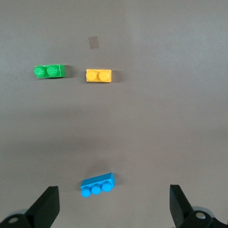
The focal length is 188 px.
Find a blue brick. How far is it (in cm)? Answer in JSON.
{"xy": [97, 184], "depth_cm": 54.8}
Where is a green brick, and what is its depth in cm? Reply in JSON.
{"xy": [50, 72], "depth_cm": 45.6}
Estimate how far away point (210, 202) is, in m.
0.604
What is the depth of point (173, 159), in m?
0.569
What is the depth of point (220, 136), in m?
0.553
